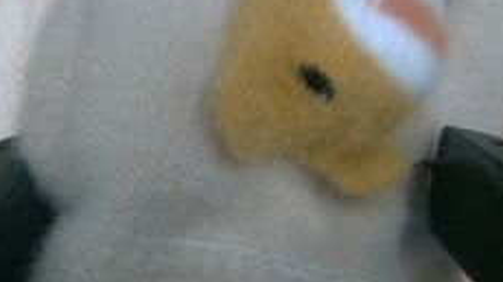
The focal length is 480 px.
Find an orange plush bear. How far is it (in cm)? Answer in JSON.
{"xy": [329, 73], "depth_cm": 6.5}
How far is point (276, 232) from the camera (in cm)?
6.5
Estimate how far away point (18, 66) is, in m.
0.113
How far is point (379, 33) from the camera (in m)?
0.065
